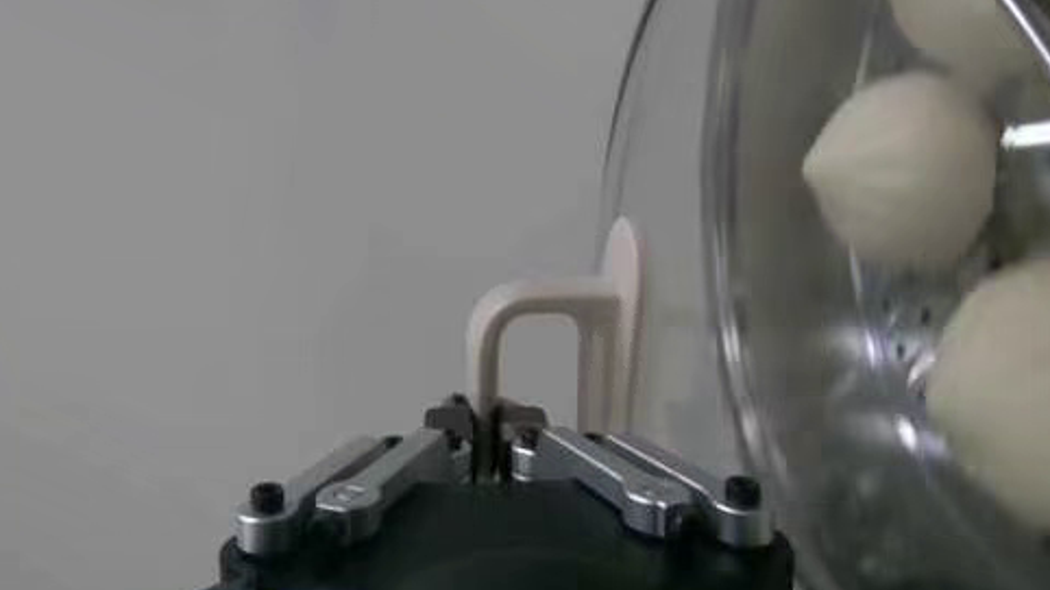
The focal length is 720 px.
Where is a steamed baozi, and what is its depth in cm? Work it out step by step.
Position in the image: (900, 160)
Opposite edges: (854, 250), (962, 89)
Size in the image = √((962 − 854)² + (250 − 89)²) = 194 px
True size ≈ 7.1 cm
Distance = focal length × true size / size in the image = 720 × 7.1 / 194 = 26.4 cm
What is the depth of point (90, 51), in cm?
58.1
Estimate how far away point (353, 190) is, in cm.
54.9
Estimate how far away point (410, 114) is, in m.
0.543
